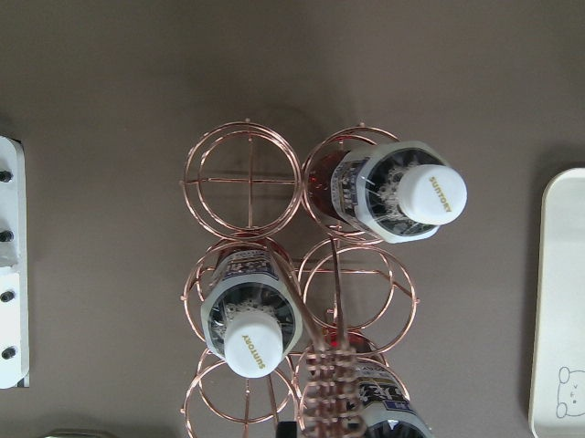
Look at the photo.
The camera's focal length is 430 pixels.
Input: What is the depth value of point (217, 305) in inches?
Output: ~10.9 inches.
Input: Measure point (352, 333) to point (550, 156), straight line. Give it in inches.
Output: ~11.0 inches.
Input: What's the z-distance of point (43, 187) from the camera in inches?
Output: ~17.0 inches.
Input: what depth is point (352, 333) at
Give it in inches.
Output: ~17.8 inches.
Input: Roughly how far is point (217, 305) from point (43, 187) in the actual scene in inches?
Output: ~10.7 inches.
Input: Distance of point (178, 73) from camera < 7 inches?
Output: No.
